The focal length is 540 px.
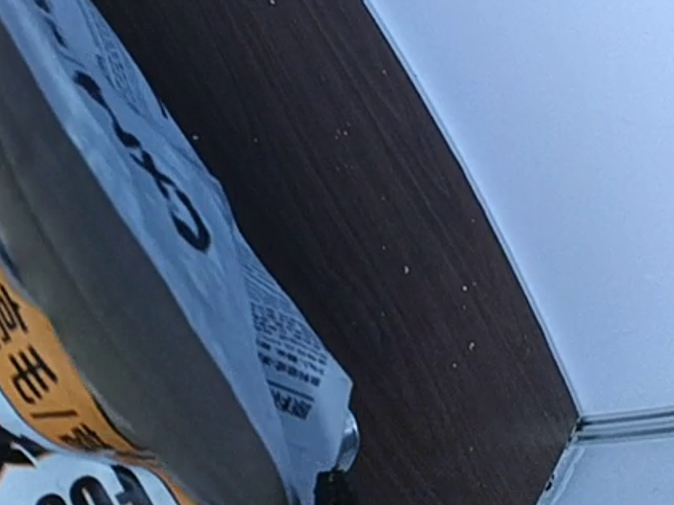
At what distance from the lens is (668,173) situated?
19.25 inches

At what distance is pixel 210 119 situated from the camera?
1.287 feet

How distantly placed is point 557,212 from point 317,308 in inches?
12.99

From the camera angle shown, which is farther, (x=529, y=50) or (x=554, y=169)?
(x=554, y=169)

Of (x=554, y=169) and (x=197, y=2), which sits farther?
(x=554, y=169)

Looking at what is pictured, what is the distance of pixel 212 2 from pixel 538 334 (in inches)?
19.79

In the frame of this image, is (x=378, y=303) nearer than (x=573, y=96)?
Yes

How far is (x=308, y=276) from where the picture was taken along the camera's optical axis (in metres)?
0.419

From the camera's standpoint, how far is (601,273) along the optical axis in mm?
589

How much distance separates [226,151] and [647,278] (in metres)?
0.479

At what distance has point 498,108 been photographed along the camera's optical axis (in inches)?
22.63

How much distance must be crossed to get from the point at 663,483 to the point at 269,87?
62.1 cm

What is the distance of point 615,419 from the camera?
0.655 metres

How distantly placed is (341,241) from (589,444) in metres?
0.484

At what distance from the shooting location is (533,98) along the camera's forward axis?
545mm

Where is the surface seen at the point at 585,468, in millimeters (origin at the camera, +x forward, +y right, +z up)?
(631, 328, -288)

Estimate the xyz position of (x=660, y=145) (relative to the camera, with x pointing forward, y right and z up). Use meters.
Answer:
(0.481, 0.332, 0.101)

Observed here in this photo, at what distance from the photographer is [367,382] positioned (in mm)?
433

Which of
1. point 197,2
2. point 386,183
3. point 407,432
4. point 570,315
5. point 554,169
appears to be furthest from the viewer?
point 570,315

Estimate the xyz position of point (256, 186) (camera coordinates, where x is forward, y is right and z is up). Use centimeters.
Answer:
(40.7, -6.1, 5.0)

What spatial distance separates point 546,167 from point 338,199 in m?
0.266

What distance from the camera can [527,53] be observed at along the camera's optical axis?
0.525 meters

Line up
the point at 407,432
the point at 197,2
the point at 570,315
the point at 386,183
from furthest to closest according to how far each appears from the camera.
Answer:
the point at 570,315
the point at 386,183
the point at 407,432
the point at 197,2
